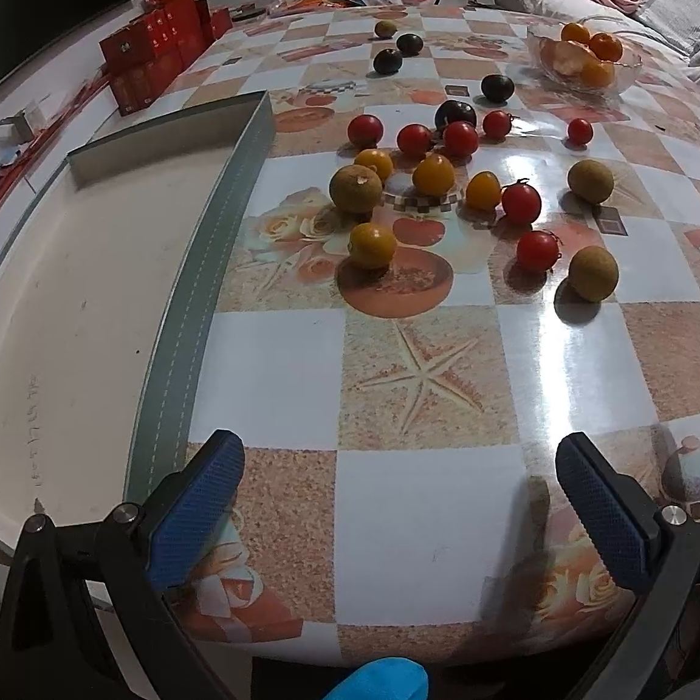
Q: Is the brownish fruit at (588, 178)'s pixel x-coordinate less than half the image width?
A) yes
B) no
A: B
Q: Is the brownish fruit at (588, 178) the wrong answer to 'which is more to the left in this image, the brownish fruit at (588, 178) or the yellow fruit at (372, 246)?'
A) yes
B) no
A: A
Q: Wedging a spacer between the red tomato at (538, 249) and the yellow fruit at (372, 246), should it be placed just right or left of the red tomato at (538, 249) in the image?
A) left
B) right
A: A
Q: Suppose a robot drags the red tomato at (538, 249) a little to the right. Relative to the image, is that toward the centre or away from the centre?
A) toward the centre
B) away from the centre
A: B
